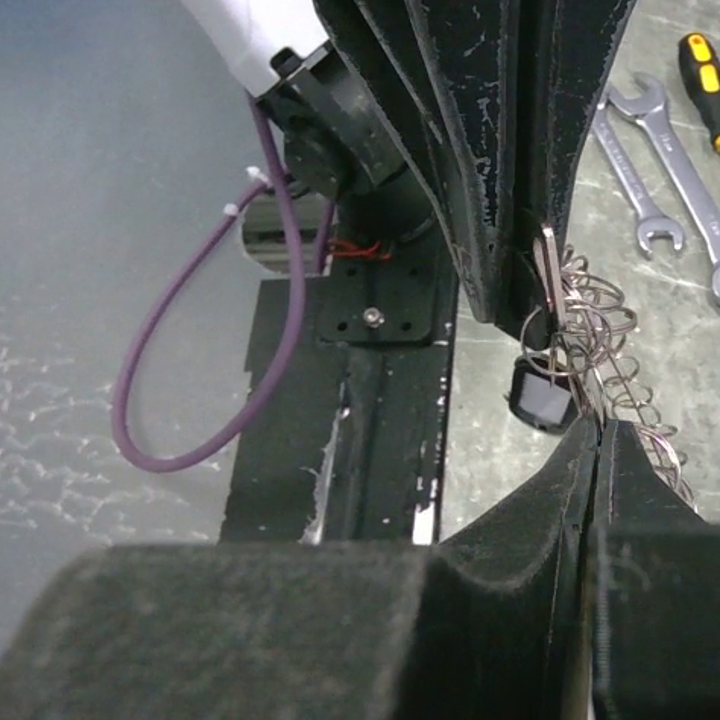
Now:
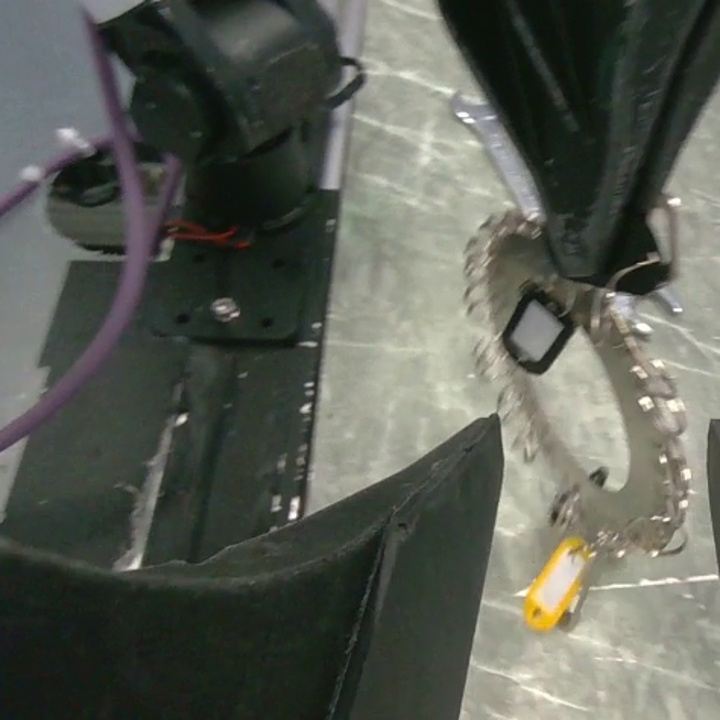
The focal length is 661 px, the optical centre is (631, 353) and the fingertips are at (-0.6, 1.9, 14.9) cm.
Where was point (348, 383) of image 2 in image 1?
[475, 377]
